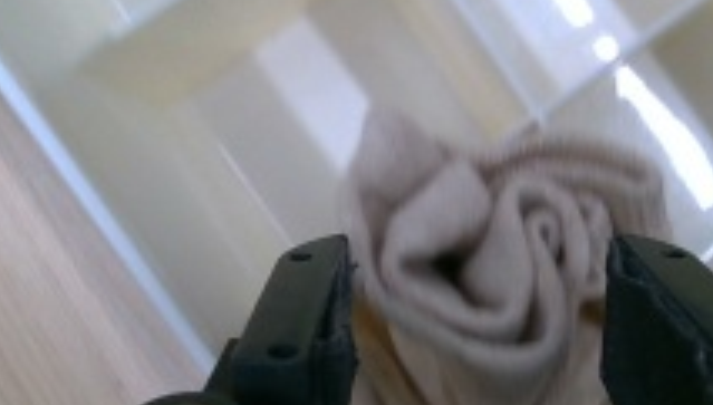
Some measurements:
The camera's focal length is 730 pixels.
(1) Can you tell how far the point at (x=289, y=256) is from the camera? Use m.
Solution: 0.099
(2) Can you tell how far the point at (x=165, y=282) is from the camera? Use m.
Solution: 0.109
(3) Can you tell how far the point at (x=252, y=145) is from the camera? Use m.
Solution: 0.185
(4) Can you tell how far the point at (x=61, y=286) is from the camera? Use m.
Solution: 0.189
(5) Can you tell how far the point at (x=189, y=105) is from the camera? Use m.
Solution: 0.186
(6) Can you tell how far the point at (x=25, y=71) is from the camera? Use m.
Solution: 0.116
